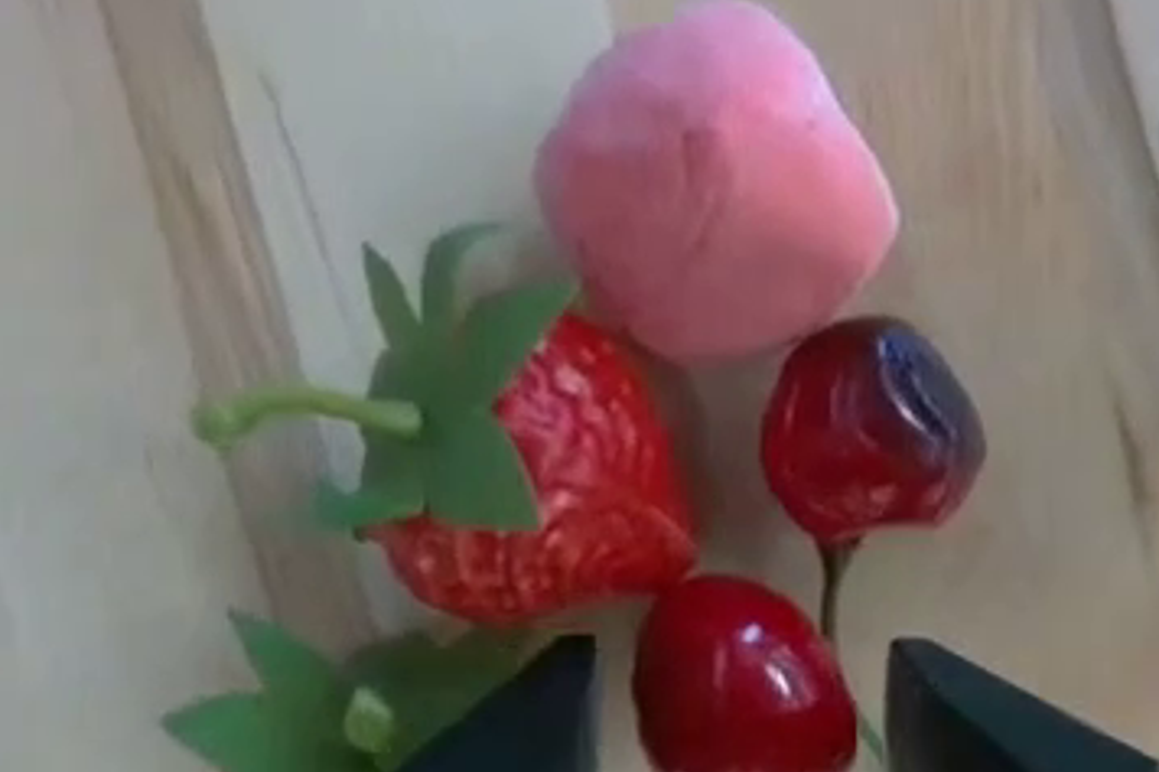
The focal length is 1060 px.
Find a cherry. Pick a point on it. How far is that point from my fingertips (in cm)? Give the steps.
Where the fingertips would meet: pixel (772, 680), depth ~ 10.9 cm
Cherry: pixel (743, 698), depth ~ 10.1 cm
Ahead = object depth - fingertip depth = 10.1 - 10.9 = -0.8 cm
Right of the fingertips ~ -0.3 cm
Down from the fingertips ~ 0.0 cm
Straight-line distance = sqrt(ahead**2 + right**2 + down**2) = sqrt((-0.8)**2 + (-0.3)**2 + 0.0**2) = 0.9 cm
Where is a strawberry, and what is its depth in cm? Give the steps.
Pixel: (519, 503)
Edge pixels: (391, 561), (572, 315)
Apparent size = sqrt((572 - 391)**2 + (561 - 315)**2) = 305 px
Actual size ~ 2.8 cm
Depth = focal length * actual size / apparent size = 1060 * 2.8 / 305 = 9.7 cm
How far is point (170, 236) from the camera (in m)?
0.120
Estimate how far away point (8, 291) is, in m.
0.122
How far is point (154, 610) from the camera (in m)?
0.126
